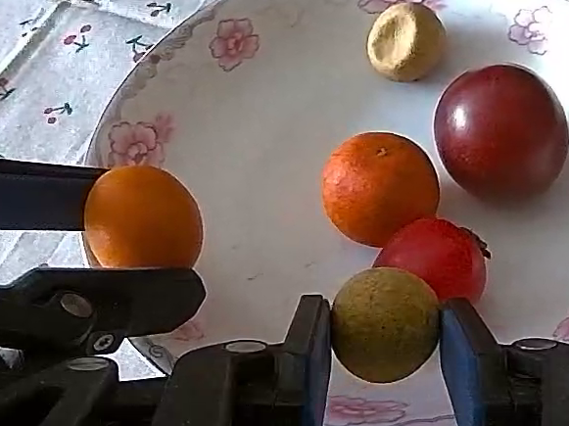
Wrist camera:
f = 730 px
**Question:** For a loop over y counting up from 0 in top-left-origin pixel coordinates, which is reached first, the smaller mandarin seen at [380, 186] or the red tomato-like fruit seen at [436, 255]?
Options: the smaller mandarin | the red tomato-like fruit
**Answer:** the smaller mandarin

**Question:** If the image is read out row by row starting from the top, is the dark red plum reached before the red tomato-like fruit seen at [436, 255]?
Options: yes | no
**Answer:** yes

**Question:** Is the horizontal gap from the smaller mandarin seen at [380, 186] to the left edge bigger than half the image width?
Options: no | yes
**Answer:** yes

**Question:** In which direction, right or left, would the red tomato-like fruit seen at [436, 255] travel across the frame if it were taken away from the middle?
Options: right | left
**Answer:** right

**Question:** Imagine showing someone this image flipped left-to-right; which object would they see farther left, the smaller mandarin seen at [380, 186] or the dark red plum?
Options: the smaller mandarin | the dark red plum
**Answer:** the dark red plum

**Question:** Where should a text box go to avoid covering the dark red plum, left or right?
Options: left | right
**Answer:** left

